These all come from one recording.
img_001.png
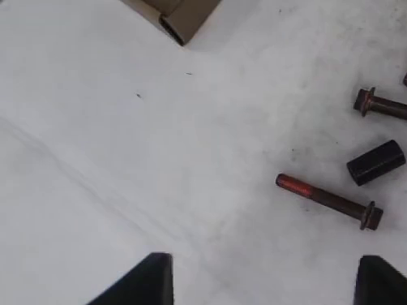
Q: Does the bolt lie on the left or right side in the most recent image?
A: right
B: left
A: A: right
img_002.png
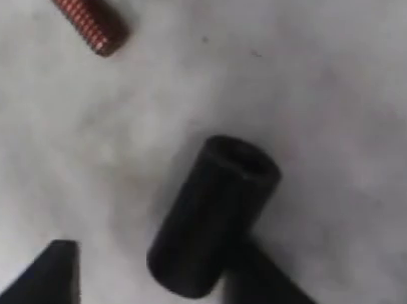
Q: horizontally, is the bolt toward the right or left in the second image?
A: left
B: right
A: A: left
